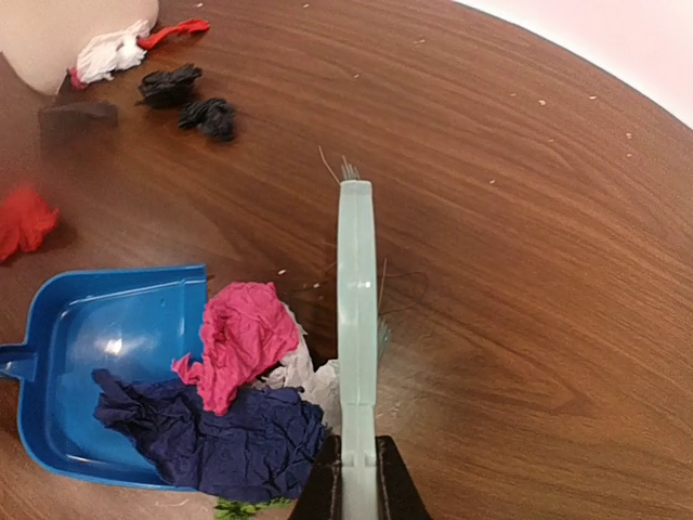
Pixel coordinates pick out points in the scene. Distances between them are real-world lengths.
The Euclidean distance from the spot at (262, 343) to the spot at (450, 497) measures 13.0 centimeters.
When the spot at (122, 22) and the spot at (551, 320) are compared by distance to the camera, the closer is the spot at (551, 320).
The camera is separated from the spot at (90, 465) by 14.6 centimeters.
distance from the spot at (90, 465) to the spot at (553, 237) is roughly 33.2 centimeters
From where the picture was taken, the spot at (450, 497) is about 16.3 centimeters away.
The direct distance between the spot at (122, 22) and the spot at (325, 327) works out to 37.8 centimeters.
Between the spot at (553, 237) and the spot at (325, 327), the lens is nearest to the spot at (325, 327).
